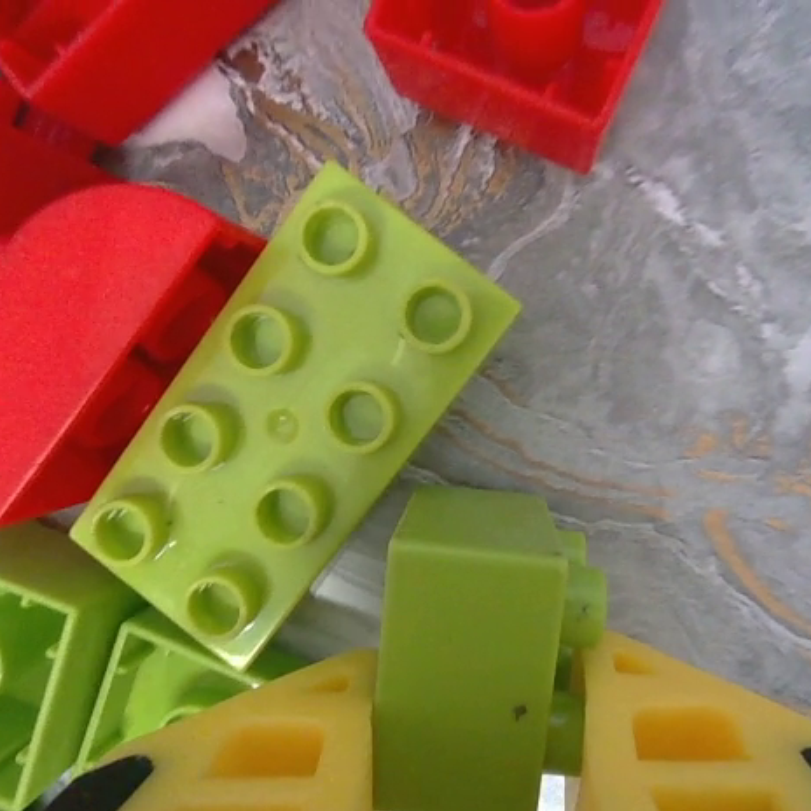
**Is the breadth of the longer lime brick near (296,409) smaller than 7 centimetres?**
yes

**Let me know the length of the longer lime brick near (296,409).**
about 6.3 centimetres

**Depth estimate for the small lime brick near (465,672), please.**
about 7.5 centimetres

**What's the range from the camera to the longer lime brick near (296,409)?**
about 9.0 centimetres

